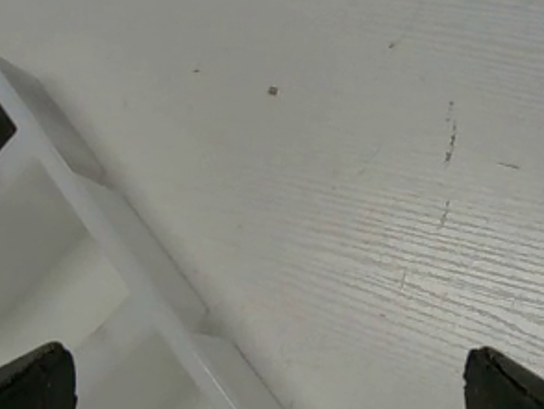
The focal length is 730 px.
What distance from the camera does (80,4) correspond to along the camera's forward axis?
51.4cm

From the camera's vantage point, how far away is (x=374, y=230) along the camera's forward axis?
386mm

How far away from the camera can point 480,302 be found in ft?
1.160

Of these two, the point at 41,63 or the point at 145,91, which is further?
the point at 41,63

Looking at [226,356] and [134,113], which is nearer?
[226,356]

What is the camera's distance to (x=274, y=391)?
383 mm

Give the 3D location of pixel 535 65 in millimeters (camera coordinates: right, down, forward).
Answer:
(135, -71, 374)

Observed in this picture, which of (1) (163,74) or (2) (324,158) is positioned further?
(1) (163,74)

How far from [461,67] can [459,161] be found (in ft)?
0.172

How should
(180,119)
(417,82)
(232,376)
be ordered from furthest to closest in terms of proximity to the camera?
(180,119), (417,82), (232,376)

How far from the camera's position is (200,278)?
1.380 feet

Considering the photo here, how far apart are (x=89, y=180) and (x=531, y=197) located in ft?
0.793

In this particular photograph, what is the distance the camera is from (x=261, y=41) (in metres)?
0.447

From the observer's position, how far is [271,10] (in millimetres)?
449

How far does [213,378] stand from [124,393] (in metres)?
0.070

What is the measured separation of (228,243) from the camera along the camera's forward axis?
419 millimetres

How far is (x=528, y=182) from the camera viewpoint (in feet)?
1.181

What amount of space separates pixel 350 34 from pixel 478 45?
7.4 cm

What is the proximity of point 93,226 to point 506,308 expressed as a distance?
207mm

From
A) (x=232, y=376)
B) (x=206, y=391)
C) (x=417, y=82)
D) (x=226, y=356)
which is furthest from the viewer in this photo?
(x=417, y=82)

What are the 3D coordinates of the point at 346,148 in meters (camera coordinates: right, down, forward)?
(0.042, -0.030, 0.405)

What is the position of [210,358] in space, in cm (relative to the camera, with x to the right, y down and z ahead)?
(-3.0, 7.4, 34.4)

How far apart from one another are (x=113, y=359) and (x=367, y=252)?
141 millimetres
